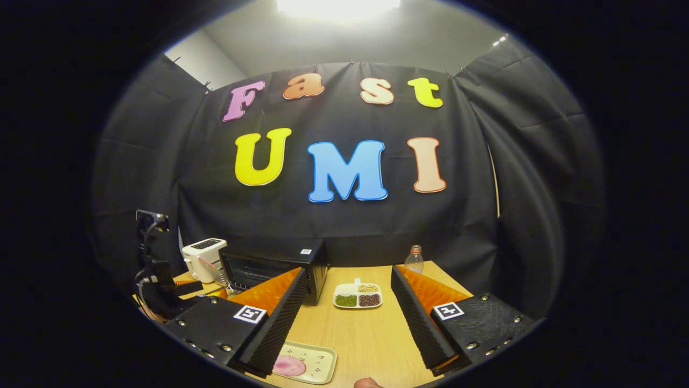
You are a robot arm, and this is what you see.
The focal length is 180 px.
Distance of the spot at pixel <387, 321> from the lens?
Roughly 337 millimetres.
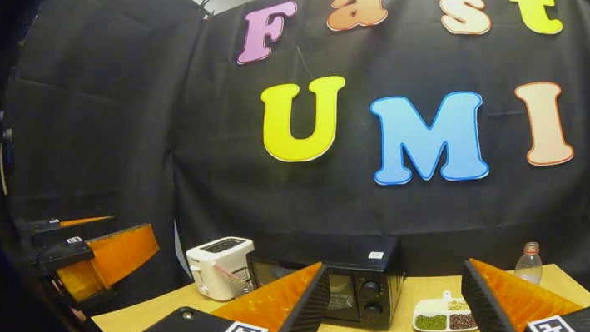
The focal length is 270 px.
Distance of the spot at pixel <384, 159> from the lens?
Roughly 734 millimetres.
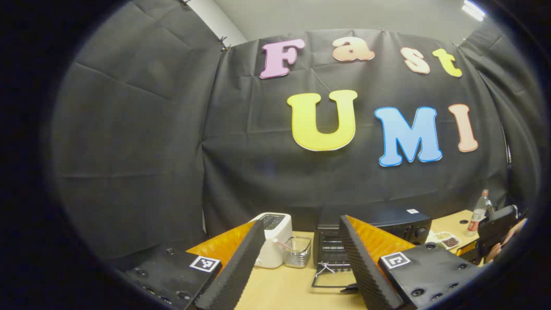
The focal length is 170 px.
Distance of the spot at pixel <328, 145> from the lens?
Roughly 729 millimetres.
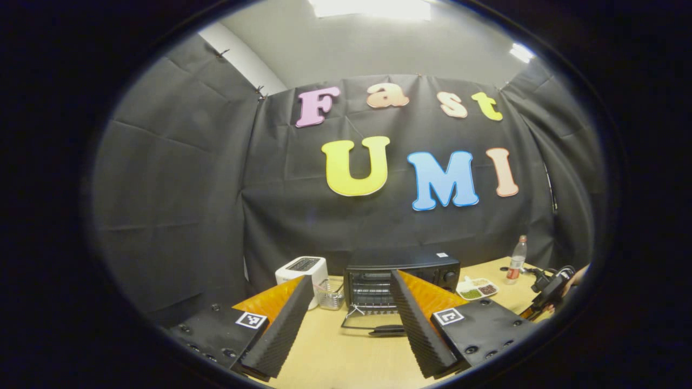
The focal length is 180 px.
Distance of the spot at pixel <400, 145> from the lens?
Roughly 829 millimetres.
